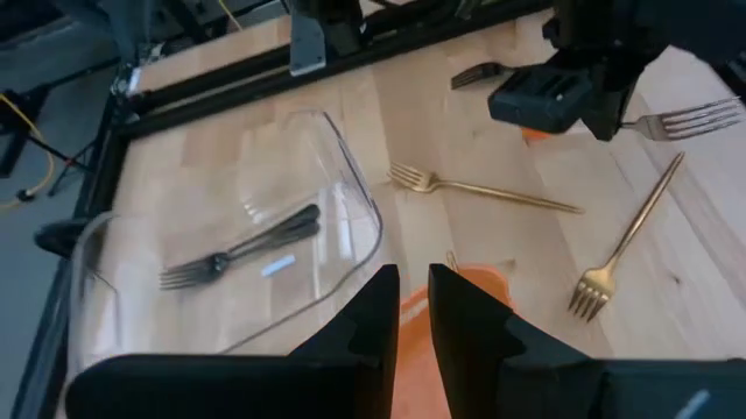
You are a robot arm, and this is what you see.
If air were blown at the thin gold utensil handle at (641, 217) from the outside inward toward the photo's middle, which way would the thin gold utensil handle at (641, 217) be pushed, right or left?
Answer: left
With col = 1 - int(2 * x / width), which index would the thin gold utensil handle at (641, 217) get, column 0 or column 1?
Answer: column 0
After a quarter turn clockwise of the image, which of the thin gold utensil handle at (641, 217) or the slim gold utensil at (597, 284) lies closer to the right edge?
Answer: the thin gold utensil handle
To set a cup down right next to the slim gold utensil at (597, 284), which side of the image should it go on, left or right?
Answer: right
